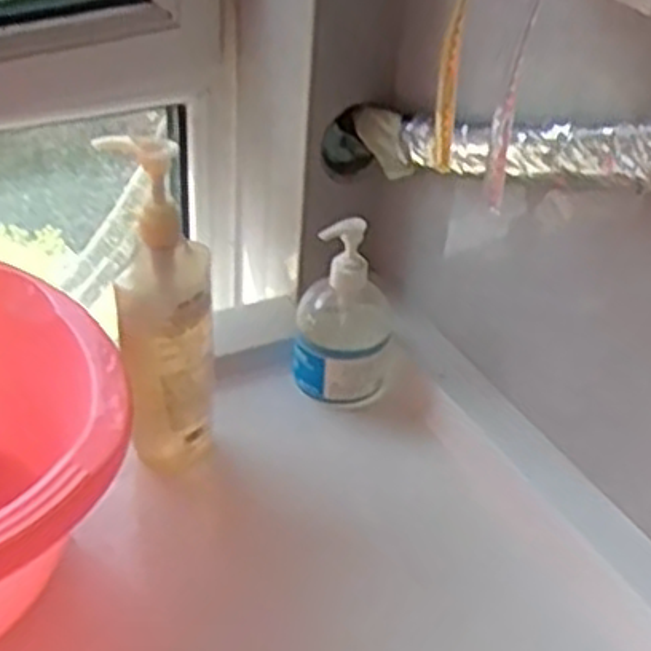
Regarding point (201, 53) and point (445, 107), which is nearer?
point (445, 107)

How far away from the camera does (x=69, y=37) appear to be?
89.4 cm

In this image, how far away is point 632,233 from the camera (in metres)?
0.94

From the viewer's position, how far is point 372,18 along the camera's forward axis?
0.82 metres

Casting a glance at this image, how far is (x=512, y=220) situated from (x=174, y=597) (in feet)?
1.58

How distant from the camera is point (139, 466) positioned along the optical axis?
0.80 metres

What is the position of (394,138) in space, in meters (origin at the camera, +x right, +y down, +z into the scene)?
(0.060, -0.158, 0.861)

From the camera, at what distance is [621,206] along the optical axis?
3.053 feet

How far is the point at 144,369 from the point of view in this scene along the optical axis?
2.349ft

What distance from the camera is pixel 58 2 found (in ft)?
2.91

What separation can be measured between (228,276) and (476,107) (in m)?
0.43

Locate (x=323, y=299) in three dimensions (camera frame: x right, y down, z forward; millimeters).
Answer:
(-2, -21, 859)

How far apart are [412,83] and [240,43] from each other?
195 mm

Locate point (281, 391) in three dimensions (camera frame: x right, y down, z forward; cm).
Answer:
(-4.0, 6.2, 86.4)

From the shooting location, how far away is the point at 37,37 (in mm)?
880

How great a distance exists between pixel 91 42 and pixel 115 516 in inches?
16.86

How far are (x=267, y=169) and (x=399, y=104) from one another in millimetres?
222

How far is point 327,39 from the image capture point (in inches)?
33.01

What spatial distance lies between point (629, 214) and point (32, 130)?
0.58 m
